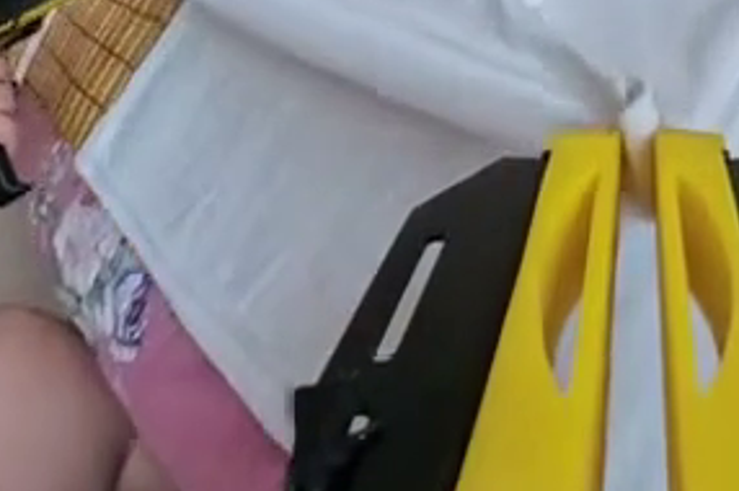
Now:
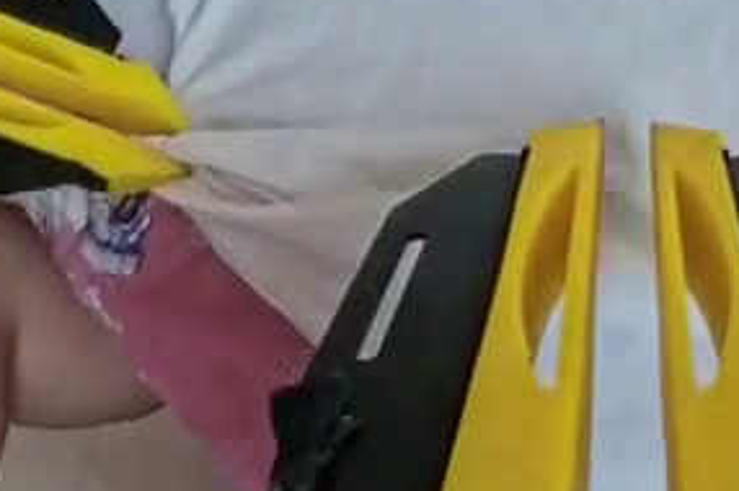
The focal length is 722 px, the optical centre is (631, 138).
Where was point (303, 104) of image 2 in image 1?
[229, 237]
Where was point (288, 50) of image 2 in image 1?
[223, 204]
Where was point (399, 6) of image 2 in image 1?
[279, 169]
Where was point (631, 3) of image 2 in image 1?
[391, 148]
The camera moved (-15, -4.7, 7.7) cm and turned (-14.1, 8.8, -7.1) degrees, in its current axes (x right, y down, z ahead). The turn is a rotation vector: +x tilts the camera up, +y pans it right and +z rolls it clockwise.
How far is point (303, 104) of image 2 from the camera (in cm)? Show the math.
In image 1: (229, 237)
Lens distortion: too large to triangulate
Estimated depth ≈ 22.7 cm
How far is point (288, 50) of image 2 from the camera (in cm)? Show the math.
In image 1: (223, 204)
Lens distortion: too large to triangulate
Estimated depth ≈ 23.4 cm
